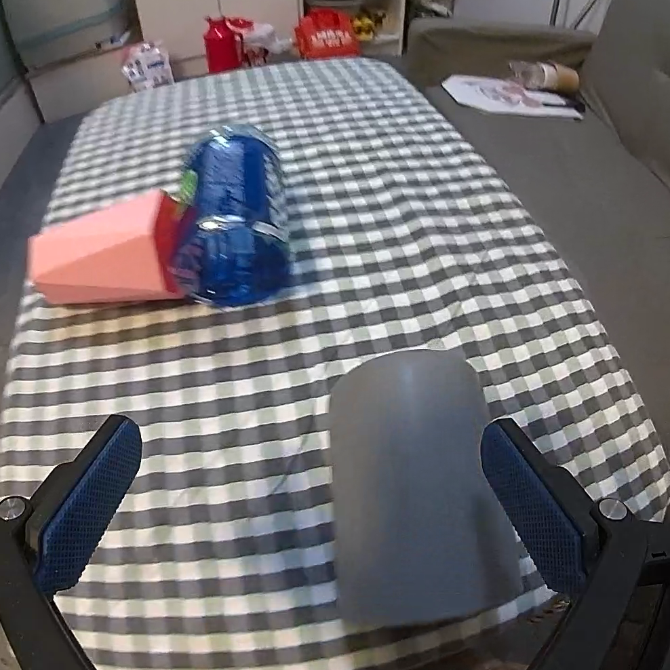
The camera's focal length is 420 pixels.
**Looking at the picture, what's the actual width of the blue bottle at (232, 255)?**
5.8 centimeters

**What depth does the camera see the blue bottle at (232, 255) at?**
21.6 centimeters

